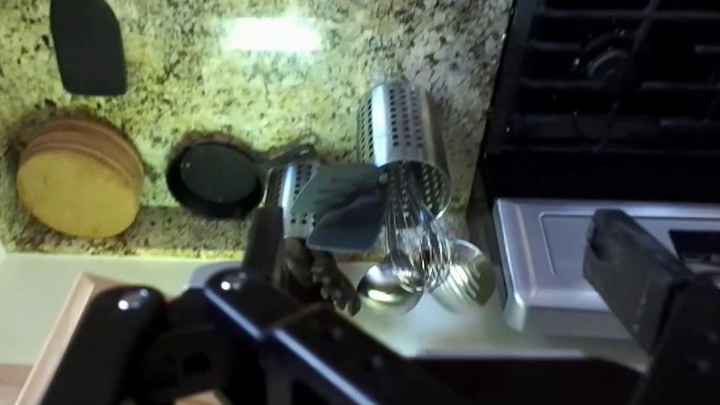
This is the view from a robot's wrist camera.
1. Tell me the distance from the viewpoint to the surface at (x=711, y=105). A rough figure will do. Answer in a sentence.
Relative to the camera, the surface at (x=711, y=105) sits at a depth of 86 cm.
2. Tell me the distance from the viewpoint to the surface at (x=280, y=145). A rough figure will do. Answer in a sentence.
Relative to the camera, the surface at (x=280, y=145) sits at a depth of 91 cm.
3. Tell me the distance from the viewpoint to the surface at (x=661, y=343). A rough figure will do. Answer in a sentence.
Relative to the camera, the surface at (x=661, y=343) sits at a depth of 10 cm.
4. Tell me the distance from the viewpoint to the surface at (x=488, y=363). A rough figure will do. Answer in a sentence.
Relative to the camera, the surface at (x=488, y=363) sits at a depth of 10 cm.
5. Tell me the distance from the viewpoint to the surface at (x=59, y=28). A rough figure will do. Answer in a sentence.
Relative to the camera, the surface at (x=59, y=28) sits at a depth of 76 cm.
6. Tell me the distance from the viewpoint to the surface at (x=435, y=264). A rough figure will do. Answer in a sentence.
Relative to the camera, the surface at (x=435, y=264) sits at a depth of 73 cm.
